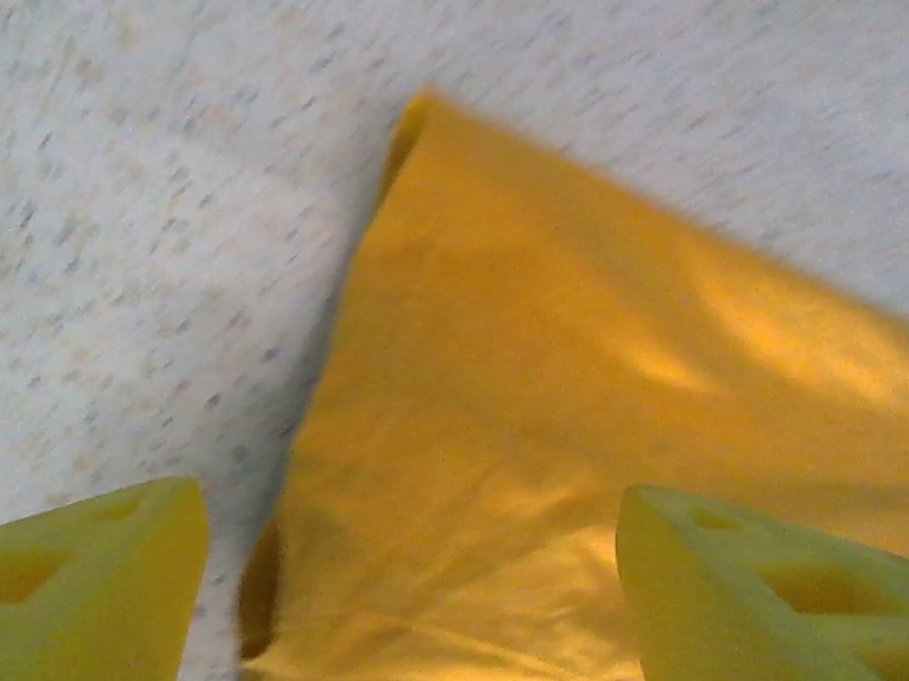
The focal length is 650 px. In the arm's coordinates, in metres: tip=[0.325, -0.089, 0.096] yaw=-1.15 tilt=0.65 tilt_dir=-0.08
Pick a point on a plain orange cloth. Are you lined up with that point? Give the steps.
Plain orange cloth: pixel (552, 346)
Spot straight below the gripper: (307, 435)
Offset right in the picture ≈ 0.074 m
Offset up in the picture ≈ 0.024 m
Picture right, in the arm's axes = (cos(yaw), sin(yaw)) = (cos(-1.15), sin(-1.15)) = (0.408, -0.913)
Picture up, in the arm's axes = (-sin(yaw), cos(yaw)) = (0.913, 0.408)
Move = offset right * picture right + offset up * picture up = 0.074 * (0.408, -0.913) + 0.024 * (0.913, 0.408) = (0.052, -0.058) m
New position = tip + move = (0.325, -0.089) + (0.052, -0.058) = (0.377, -0.147) m
Distance to move = sqrt(0.052^2 + (-0.058)^2) = 0.078 m
Lined up (within 0.02 m)? 0.078 >= 0.02, so no
